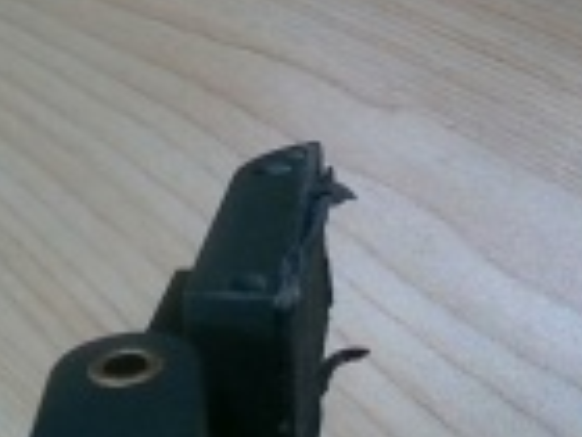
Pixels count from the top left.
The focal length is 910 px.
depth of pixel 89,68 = 229 millimetres.
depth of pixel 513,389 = 151 millimetres.
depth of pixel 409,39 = 193 millimetres.
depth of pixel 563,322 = 153 millimetres.
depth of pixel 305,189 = 94 millimetres.
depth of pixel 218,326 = 76 millimetres.
